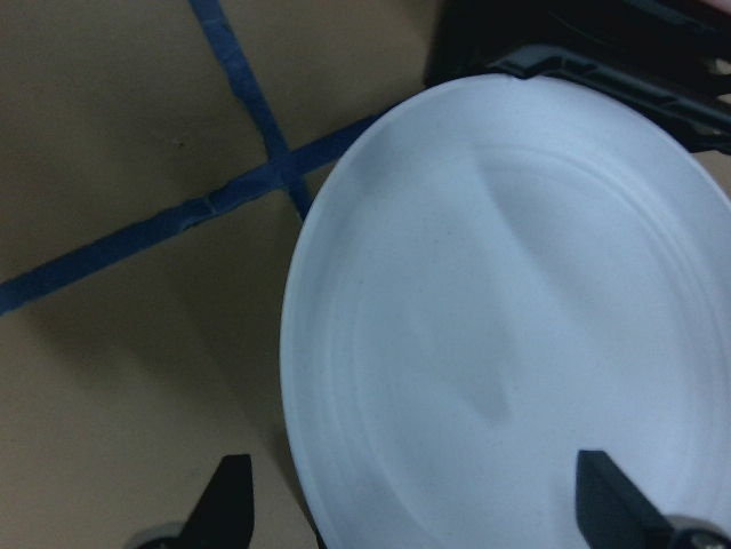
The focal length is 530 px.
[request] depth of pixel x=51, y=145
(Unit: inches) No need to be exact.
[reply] Roughly 7in.
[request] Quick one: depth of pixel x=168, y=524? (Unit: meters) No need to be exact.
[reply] Roughly 0.19m.
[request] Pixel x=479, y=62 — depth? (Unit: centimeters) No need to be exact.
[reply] Roughly 20cm.
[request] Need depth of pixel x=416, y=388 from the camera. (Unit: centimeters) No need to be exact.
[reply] Roughly 19cm.
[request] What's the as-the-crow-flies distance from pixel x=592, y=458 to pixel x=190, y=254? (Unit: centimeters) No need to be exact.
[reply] Roughly 15cm.
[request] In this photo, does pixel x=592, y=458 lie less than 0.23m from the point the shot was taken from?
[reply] Yes.
